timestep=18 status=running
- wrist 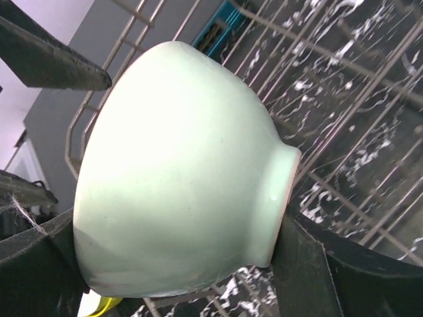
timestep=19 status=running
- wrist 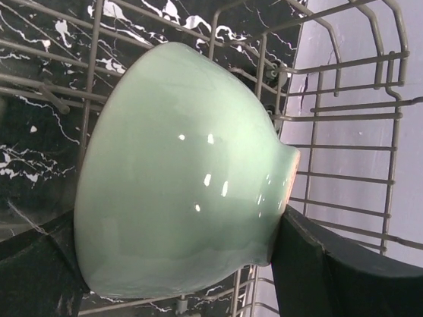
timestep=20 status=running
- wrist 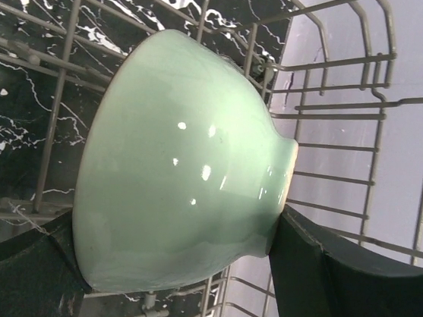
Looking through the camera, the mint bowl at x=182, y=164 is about 4.0 inches away.
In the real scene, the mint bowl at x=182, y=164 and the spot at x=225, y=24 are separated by 12.1 inches, point to point.
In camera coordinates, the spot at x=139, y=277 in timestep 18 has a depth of 4.4 inches.
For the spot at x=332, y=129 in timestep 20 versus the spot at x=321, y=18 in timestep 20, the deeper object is the spot at x=321, y=18 in timestep 20.
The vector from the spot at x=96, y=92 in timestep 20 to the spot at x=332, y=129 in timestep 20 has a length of 10.6 inches.
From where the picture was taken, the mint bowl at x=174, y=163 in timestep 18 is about 4.1 inches away.
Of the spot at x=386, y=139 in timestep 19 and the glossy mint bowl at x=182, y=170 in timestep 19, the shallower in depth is the glossy mint bowl at x=182, y=170 in timestep 19.
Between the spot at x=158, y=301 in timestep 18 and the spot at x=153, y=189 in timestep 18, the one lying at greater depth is the spot at x=158, y=301 in timestep 18.
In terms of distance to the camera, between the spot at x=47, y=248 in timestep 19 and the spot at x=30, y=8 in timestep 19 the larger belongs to the spot at x=30, y=8 in timestep 19.
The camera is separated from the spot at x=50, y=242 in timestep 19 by 3.6 inches.
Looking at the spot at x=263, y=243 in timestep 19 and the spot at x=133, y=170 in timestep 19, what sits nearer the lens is the spot at x=133, y=170 in timestep 19.
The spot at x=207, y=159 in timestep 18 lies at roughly 4.2 inches from the camera.
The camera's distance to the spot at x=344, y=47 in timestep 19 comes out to 17.1 inches.
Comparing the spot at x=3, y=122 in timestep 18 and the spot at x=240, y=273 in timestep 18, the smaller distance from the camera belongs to the spot at x=240, y=273 in timestep 18.
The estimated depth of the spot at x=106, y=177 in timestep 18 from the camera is 3.9 inches.
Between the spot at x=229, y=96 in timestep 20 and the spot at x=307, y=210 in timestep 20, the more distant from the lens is the spot at x=307, y=210 in timestep 20.
